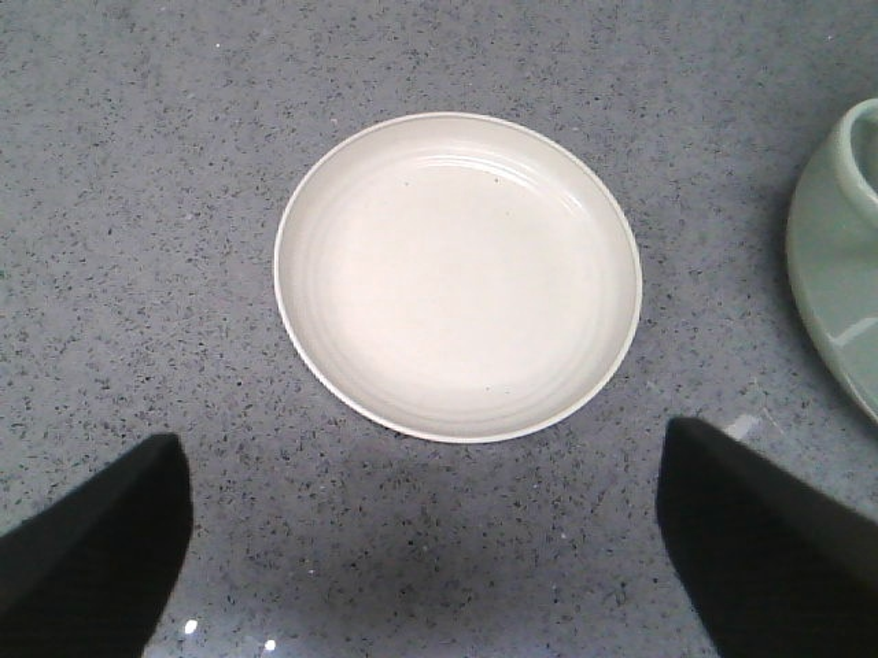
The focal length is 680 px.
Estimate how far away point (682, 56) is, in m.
0.477
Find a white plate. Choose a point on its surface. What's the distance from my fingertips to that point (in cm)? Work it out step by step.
Where the fingertips would meet: pixel (424, 470), depth ≈ 12.0 cm
White plate: pixel (458, 263), depth ≈ 38.3 cm
Ahead = object depth − fingertip depth = 38.3 − 12.0 = 26.3 cm
Right of the fingertips ≈ 2.0 cm
Down from the fingertips ≈ -5.1 cm
Straight-line distance = √(ahead² + right² + down²) = √(26.3² + 2.0² + (-5.1)²) = 26.9 cm
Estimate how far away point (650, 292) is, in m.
0.396
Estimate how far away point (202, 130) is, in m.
0.423
